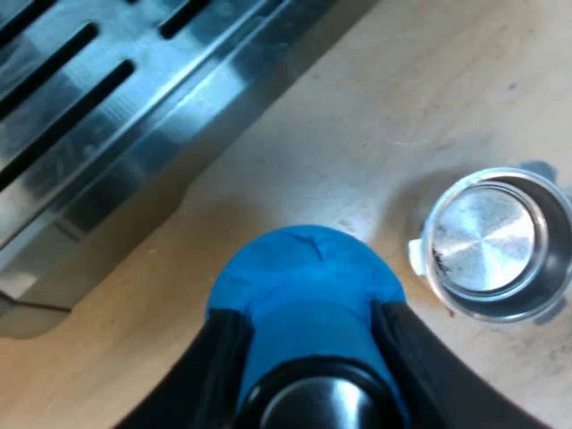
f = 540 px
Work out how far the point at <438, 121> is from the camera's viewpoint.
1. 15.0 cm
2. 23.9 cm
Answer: 2
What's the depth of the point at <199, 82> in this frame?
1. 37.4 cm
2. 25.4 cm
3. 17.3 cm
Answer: 3
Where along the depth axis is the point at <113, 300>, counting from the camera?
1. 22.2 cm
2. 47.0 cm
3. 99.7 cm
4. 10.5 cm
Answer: 1
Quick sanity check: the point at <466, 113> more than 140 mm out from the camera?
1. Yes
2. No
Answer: 1
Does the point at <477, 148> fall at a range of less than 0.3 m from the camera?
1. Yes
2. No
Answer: 1
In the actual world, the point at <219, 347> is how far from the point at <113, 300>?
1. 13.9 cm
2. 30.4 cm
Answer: 1
